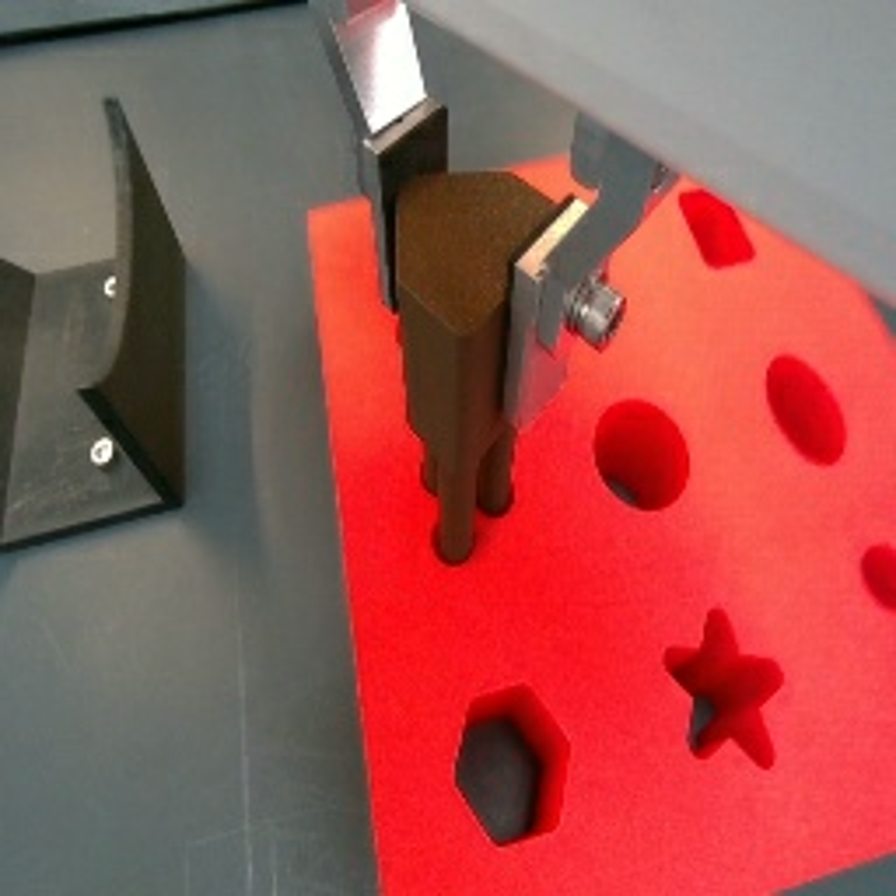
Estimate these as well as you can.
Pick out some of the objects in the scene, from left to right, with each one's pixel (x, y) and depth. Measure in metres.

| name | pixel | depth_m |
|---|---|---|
| black plastic bracket | [92, 358] | 0.269 |
| red shape sorter board | [687, 586] | 0.183 |

